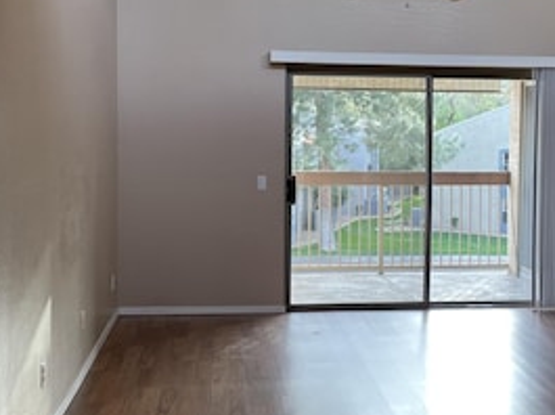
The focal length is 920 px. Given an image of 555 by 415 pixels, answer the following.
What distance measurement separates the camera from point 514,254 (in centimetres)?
772

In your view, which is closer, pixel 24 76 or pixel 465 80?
pixel 24 76

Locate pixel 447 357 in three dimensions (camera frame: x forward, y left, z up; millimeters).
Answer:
(5857, -1095, -963)

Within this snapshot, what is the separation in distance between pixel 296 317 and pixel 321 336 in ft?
2.28

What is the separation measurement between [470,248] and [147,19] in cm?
323

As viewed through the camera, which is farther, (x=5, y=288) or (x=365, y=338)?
(x=365, y=338)

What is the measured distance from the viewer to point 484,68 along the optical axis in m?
7.34

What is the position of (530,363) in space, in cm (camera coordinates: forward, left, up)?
(568, -160, -98)

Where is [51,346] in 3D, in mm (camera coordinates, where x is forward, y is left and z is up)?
(4494, 1054, -654)

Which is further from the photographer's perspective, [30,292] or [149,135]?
[149,135]

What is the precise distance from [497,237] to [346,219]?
4.39ft

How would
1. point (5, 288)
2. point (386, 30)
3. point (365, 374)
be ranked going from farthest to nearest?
1. point (386, 30)
2. point (365, 374)
3. point (5, 288)

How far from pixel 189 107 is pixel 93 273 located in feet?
6.13

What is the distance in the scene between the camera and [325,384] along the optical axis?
5.27 metres

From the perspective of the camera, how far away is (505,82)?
7.50m

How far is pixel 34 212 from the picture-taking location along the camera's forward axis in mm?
4064

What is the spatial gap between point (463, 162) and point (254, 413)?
352 centimetres

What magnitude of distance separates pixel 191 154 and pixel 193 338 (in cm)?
152

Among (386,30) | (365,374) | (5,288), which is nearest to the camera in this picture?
(5,288)

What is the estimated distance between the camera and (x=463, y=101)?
24.5 ft

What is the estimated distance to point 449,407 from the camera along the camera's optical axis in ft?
15.7

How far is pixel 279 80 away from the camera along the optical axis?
7.25 meters

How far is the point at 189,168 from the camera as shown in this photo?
23.9ft
